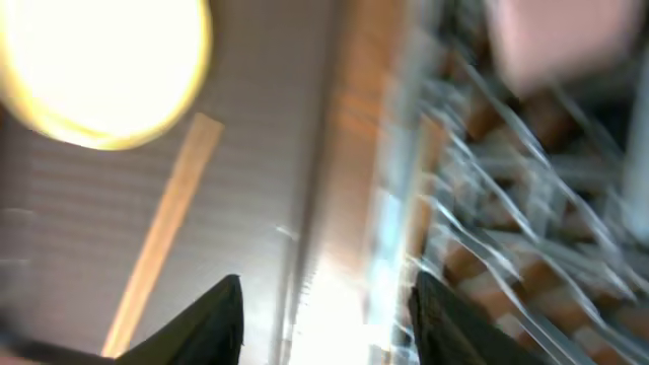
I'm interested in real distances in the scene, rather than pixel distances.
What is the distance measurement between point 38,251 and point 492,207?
40.6cm

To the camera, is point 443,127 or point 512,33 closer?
point 512,33

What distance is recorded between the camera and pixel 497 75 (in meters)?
0.240

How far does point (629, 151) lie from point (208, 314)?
0.289 meters

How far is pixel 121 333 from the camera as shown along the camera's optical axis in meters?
0.304

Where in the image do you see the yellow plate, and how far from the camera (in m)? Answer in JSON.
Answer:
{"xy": [101, 61], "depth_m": 0.290}

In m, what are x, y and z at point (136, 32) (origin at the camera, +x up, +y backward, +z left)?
(0.129, -0.283, 0.160)

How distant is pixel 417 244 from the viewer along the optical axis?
0.849ft

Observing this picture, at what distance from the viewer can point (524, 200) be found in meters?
0.236

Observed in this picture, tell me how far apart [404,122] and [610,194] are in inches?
5.92

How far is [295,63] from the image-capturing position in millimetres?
267

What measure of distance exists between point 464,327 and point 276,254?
22.8 cm

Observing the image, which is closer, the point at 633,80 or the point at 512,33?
the point at 512,33

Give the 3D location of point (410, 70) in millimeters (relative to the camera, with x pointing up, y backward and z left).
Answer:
(85, -253, -68)

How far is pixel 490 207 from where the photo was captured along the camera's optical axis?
24.1 cm

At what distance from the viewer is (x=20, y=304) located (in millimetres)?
319

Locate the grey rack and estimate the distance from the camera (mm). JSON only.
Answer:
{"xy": [487, 173], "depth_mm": 239}

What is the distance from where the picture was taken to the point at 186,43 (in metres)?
0.275

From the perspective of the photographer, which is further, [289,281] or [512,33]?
[289,281]
